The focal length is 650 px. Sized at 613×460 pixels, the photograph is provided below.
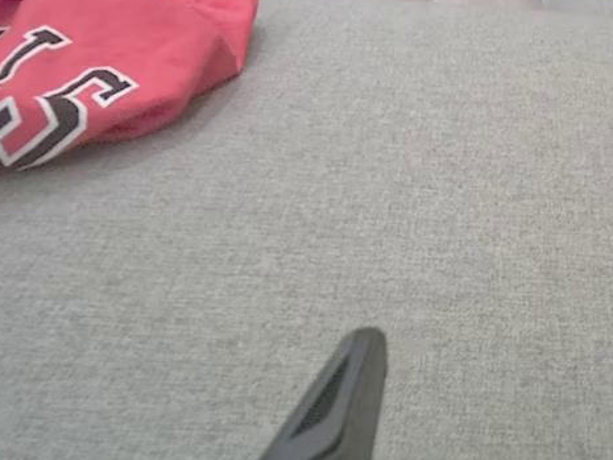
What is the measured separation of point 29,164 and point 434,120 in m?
0.141

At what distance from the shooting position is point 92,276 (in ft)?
0.691

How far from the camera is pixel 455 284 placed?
18.7 centimetres

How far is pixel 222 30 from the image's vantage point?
32.0 cm

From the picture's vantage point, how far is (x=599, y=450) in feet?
0.455

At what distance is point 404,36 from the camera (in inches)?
13.81

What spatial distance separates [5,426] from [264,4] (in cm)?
29.5

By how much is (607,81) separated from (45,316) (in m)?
0.241

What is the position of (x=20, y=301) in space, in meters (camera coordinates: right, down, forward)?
(-0.076, 0.021, 0.207)

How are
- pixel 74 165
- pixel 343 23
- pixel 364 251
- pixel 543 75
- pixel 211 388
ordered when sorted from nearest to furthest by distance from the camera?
1. pixel 211 388
2. pixel 364 251
3. pixel 74 165
4. pixel 543 75
5. pixel 343 23

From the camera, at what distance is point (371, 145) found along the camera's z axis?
0.250 meters

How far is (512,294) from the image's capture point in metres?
0.180

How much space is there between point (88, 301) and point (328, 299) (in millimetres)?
66

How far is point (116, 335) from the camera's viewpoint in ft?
0.627

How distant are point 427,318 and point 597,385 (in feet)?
0.166

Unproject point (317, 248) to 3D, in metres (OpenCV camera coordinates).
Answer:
(0.004, 0.006, 0.207)

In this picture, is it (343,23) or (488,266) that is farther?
(343,23)

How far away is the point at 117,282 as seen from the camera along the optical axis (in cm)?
20.6

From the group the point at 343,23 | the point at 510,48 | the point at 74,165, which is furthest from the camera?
the point at 343,23

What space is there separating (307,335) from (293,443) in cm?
9.9

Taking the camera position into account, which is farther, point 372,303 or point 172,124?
point 172,124

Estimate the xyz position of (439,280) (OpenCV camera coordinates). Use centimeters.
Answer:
(3.8, 1.4, 18.8)

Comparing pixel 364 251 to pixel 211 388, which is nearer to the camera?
pixel 211 388
